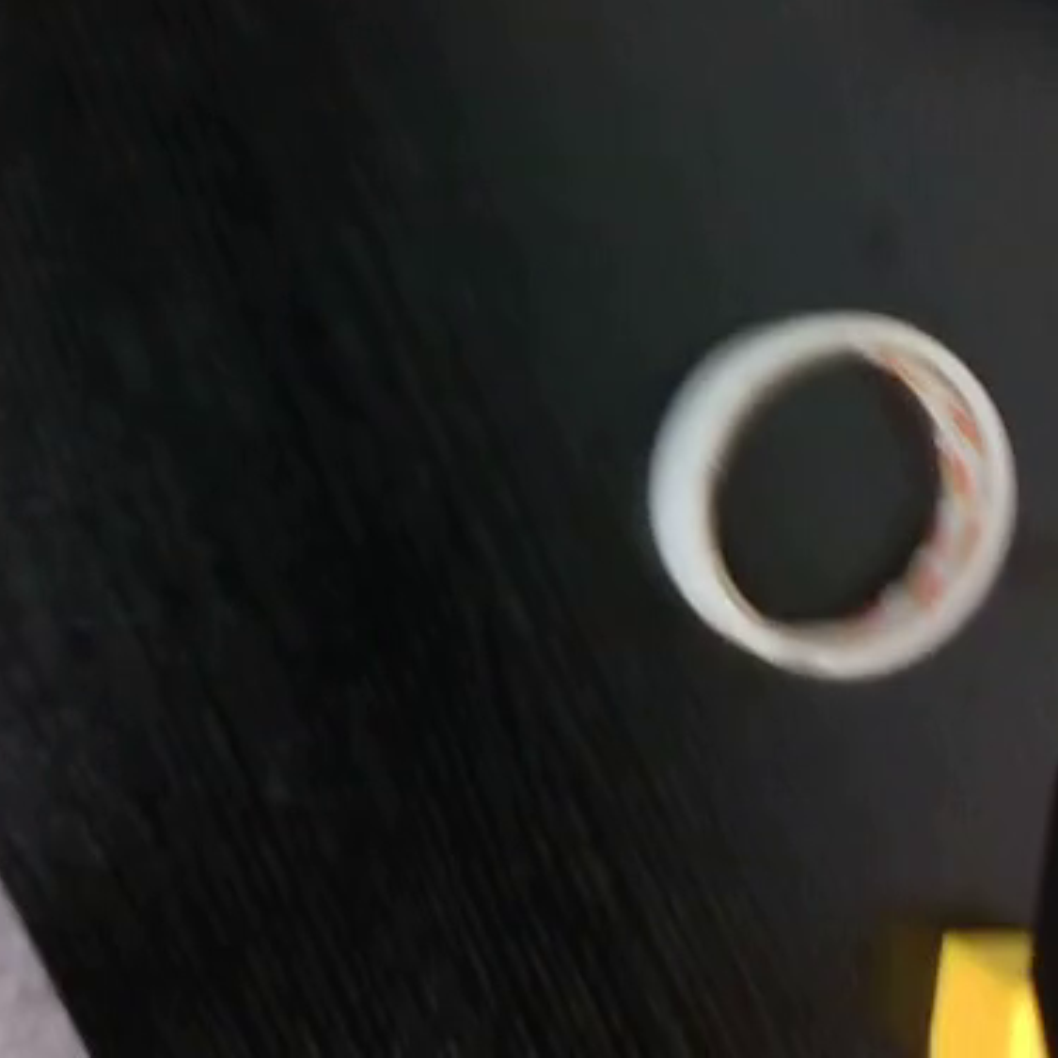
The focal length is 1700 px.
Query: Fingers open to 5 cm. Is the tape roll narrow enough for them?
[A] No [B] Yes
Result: [A]
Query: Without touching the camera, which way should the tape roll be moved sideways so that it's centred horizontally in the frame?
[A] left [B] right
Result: [A]
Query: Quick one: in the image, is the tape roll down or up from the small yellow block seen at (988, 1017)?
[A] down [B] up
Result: [B]
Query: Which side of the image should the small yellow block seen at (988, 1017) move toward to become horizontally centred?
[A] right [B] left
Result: [B]
